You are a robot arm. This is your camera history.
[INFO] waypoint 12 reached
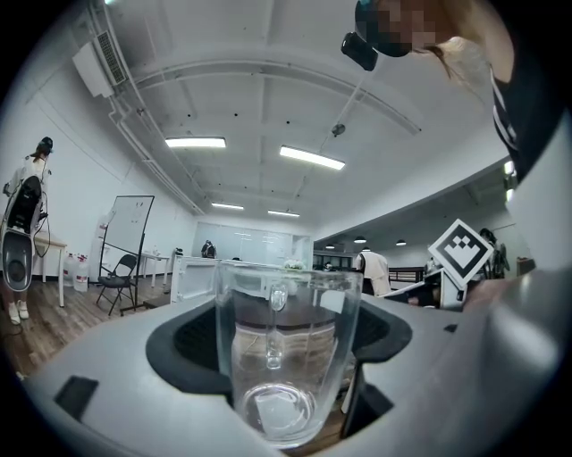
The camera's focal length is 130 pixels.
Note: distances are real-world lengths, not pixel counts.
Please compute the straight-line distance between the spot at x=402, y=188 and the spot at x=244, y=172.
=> About 458 centimetres
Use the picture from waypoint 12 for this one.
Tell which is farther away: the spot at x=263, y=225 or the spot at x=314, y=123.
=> The spot at x=263, y=225
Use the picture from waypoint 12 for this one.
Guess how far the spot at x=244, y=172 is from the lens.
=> About 441 centimetres
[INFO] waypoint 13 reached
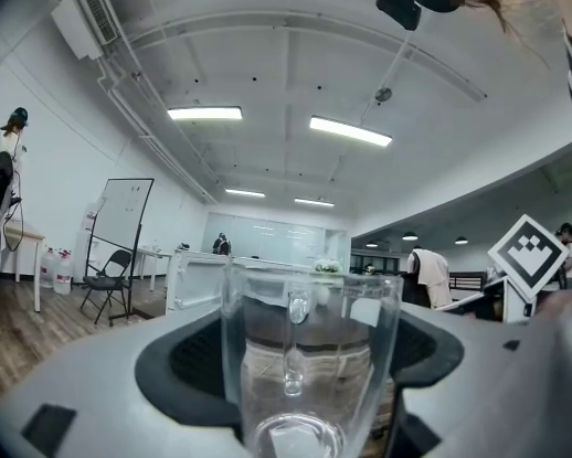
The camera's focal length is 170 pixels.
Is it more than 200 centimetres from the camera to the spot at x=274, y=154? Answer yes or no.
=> Yes
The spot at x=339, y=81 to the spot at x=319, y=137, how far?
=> About 153 centimetres
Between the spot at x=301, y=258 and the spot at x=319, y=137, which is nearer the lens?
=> The spot at x=319, y=137
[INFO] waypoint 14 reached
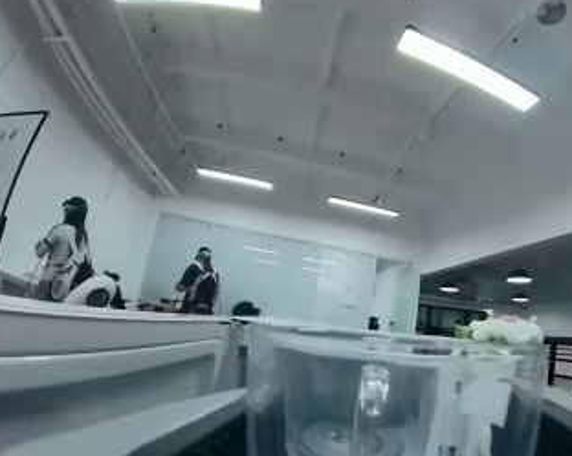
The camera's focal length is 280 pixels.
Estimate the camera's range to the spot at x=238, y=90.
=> About 420 centimetres
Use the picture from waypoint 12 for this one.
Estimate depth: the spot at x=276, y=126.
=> About 259 centimetres
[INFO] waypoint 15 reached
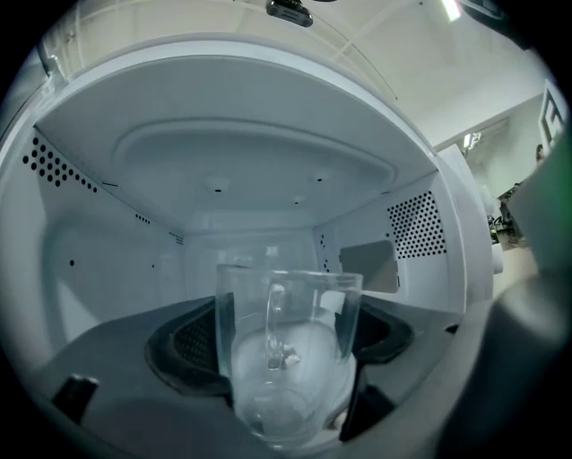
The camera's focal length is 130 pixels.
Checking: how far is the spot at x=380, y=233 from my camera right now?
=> About 17 centimetres
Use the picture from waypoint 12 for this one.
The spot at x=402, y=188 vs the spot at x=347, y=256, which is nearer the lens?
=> The spot at x=402, y=188
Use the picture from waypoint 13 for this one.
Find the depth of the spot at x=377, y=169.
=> About 428 centimetres
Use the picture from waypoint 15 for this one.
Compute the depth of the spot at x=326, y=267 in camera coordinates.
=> About 29 centimetres
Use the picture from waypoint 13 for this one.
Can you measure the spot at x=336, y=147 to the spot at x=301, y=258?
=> About 399 centimetres
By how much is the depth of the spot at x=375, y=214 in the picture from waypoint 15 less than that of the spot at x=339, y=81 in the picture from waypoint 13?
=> 187 centimetres
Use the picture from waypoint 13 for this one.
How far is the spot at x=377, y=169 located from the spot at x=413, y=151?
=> About 141 centimetres
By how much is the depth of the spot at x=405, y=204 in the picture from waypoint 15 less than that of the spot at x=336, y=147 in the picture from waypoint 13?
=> 365 centimetres
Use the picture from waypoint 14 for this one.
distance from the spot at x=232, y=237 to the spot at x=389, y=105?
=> About 393 centimetres
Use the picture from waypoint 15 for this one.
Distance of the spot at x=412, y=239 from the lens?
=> About 12 centimetres
